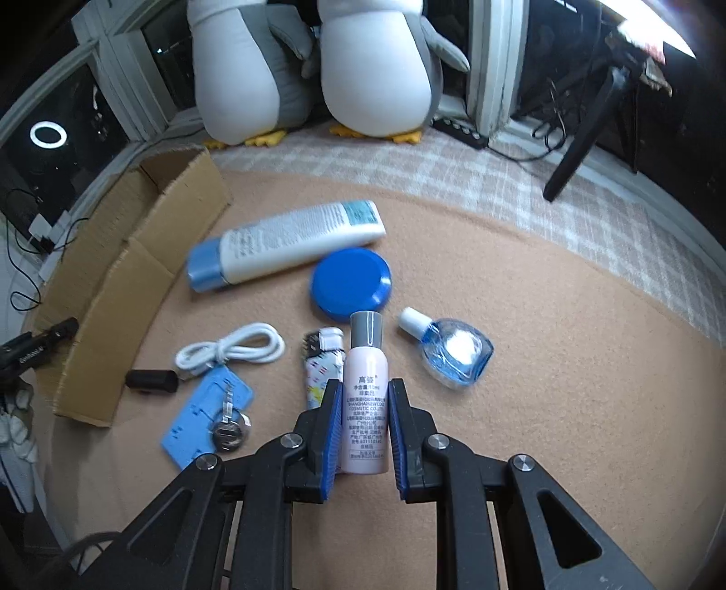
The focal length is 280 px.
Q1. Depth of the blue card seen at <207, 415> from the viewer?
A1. From the lens, the blue card seen at <207, 415> is about 14.9 cm away.

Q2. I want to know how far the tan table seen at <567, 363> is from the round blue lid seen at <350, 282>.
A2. From the tan table seen at <567, 363> to the round blue lid seen at <350, 282> it is 15.0 cm.

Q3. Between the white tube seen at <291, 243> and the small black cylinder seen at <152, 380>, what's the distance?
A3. Between the white tube seen at <291, 243> and the small black cylinder seen at <152, 380>, the distance is 14.1 cm.

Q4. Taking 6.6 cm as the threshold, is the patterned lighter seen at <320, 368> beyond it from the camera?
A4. Yes.

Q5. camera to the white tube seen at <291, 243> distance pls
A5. The scene depth at the white tube seen at <291, 243> is 17.5 cm.

